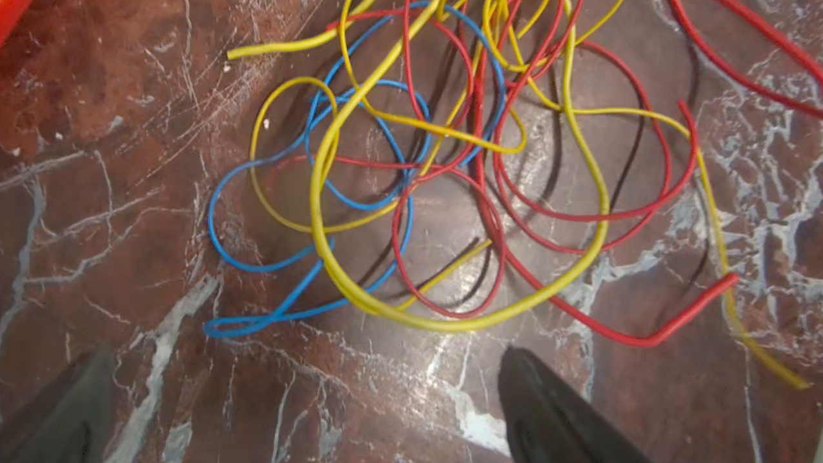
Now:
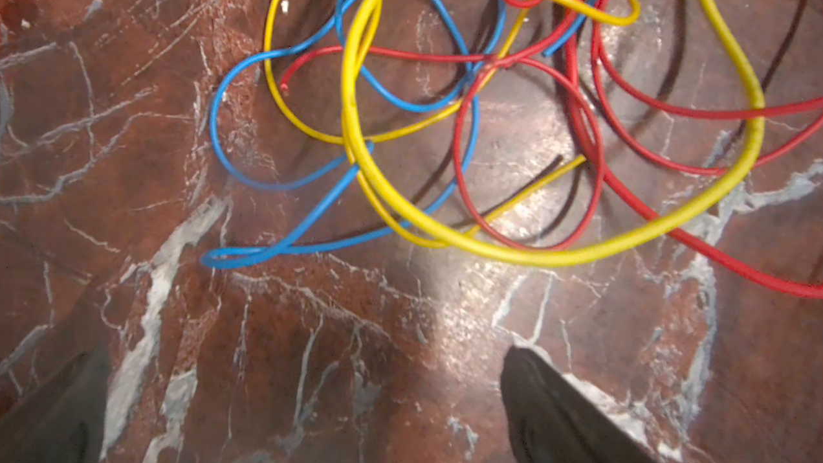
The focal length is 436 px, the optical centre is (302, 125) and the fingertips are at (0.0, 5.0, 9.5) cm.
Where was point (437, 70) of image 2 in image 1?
[382, 173]
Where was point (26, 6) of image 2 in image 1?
[60, 121]
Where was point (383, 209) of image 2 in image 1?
[340, 286]
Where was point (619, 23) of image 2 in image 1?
[510, 151]
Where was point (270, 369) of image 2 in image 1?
[252, 419]
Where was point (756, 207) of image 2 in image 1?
[618, 277]
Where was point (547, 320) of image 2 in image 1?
[469, 370]
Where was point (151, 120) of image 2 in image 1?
[158, 213]
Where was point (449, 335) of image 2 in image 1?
[394, 385]
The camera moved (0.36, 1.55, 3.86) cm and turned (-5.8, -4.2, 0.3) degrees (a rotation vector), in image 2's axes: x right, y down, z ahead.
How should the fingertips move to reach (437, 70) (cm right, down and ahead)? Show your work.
Match in image 1: (382, 173)
Lens distortion: small, but non-square pixels can throw off triangulation
Estimated depth ≈ 12.9 cm
Right of the camera = (x - centre x) · depth / focal length = (437 - 302) · 12.9 / 436 = 4.0 cm
Down from the camera = (y - centre y) · depth / focal length = (70 - 125) · 12.9 / 436 = -1.6 cm
From the fingertips = (right, down, depth) - fingertips = (4.0, -1.6, 12.9) - (0.0, 5.0, 9.5) = (4.0, -6.6, 3.4) cm
Between the fingers? no
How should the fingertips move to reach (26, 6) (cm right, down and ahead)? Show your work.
Match in image 1: (60, 121)
Lens distortion: small
Corrected for the turn = (60, 121) rotated by (5.8, 4.2, -0.3) degrees = (99, 79)
Shift in x = 99 - 26 = 73 px
Pixels from centre = 99 - 302 = -203 px
Depth = (focal length · move right - pixels from centre · move ahead) / shift = (436 · 0.36 - (-203) · 3.86) / 73 = (156.96 - (-783.58)) / 73 = 940.54 / 73 = 12.9 cm
Right of the camera ≈ -8.2 cm
Down from the camera ≈ -3.3 cm
From the fingertips = (right, down, depth) - fingertips = (-8.2, -3.3, 12.9) - (0.0, 5.0, 9.5) = (-8.2, -8.3, 3.4) cm
Between the fingers? no
